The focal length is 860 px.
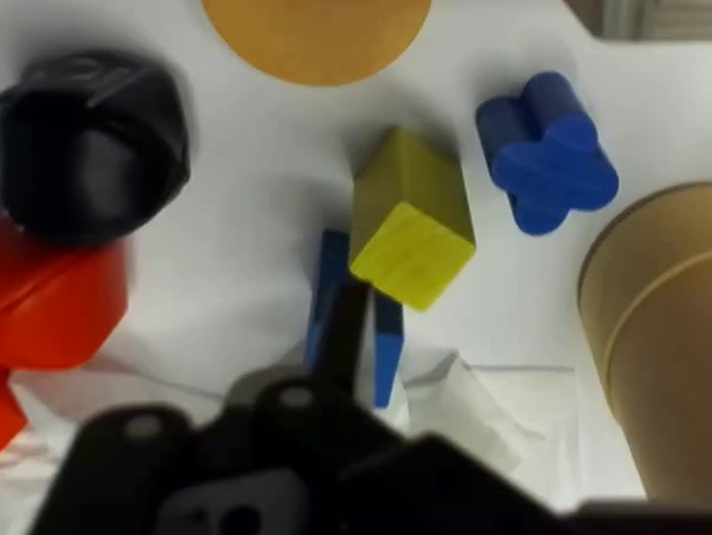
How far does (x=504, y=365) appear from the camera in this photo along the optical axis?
1.146 ft

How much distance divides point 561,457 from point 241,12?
8.97 inches

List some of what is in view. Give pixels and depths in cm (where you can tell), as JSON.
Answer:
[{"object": "blue flower-shaped block", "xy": [548, 160], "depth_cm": 26.0}, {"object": "blue rectangular block", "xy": [389, 348]}, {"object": "yellow block", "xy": [414, 219], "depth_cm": 24.7}]

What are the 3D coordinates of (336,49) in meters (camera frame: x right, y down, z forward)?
(-0.006, -0.067, 0.262)

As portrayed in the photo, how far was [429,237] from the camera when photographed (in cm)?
24.9

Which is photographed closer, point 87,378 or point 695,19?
point 695,19

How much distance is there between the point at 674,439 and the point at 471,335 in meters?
0.108

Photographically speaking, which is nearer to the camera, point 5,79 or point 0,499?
point 5,79

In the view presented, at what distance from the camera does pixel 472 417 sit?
34.6 centimetres

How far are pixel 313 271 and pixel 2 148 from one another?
0.378 ft

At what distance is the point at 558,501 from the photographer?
0.375 m

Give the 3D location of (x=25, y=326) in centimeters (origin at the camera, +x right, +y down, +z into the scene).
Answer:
(-10.0, 1.7, 27.5)

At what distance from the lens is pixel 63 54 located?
0.929ft

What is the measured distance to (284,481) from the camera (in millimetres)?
113

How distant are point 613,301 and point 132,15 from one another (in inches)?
7.36

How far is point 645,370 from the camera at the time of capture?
0.270 m

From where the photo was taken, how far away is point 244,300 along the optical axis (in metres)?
0.334

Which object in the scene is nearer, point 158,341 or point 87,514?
point 87,514
